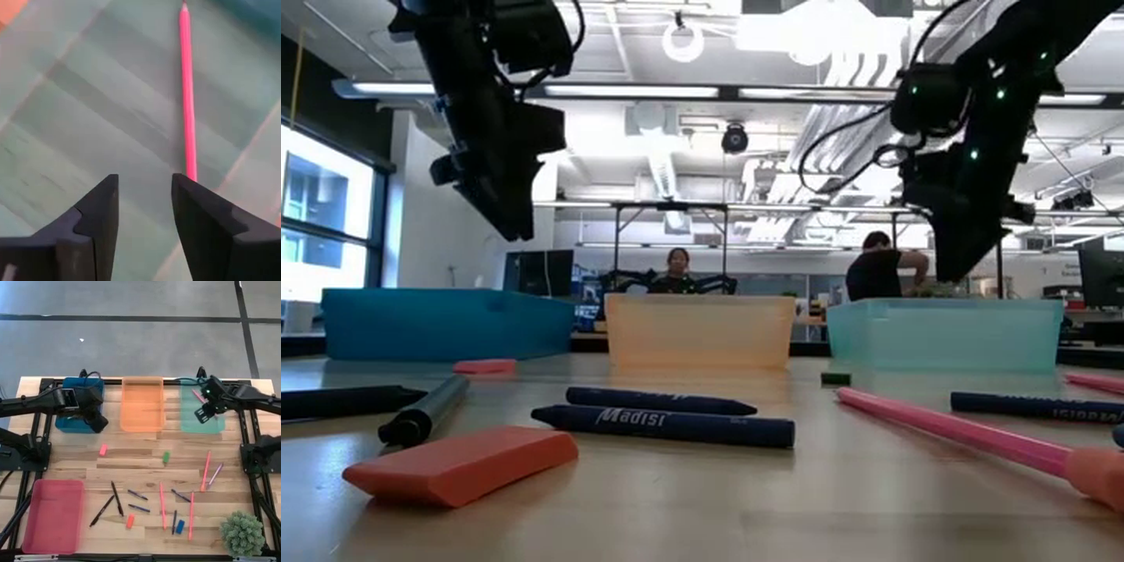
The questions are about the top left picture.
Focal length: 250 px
Does the ray from the fingers go within 2.5 cm of the long pink-red pencil at (186, 89)?
=> No.
